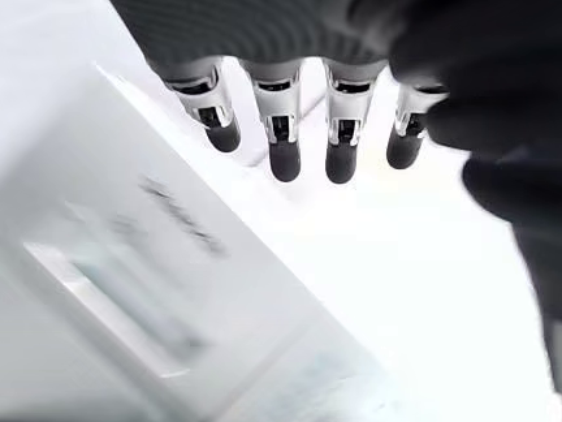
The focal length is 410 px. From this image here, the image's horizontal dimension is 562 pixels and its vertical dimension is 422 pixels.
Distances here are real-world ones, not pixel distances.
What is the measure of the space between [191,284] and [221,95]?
0.123m

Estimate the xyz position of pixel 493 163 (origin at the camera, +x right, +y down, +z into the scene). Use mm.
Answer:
(35, -8, 64)

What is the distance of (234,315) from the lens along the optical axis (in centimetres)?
25.4

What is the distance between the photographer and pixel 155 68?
0.472 feet

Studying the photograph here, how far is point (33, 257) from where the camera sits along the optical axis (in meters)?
0.250

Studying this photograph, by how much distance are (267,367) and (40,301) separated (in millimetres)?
139

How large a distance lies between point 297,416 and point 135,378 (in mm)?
103

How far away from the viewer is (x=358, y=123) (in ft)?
0.708

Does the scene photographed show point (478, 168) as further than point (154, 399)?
No

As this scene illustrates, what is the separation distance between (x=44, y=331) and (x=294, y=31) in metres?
0.247

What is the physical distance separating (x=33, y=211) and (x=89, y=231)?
0.103 ft

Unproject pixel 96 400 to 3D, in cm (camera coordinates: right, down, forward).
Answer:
(-11.2, 11.7, 25.9)

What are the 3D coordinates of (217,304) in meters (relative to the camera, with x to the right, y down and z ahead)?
(-0.038, 0.058, 0.253)

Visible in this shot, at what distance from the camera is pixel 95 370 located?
25.7 centimetres

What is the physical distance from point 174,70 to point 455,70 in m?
0.102

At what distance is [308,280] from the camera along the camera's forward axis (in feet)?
0.848

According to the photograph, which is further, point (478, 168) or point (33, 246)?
point (33, 246)

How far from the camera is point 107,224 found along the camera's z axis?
0.249 metres

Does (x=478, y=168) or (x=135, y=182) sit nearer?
(x=478, y=168)

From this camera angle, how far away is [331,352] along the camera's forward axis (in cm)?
25.8

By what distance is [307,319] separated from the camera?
25.7 cm
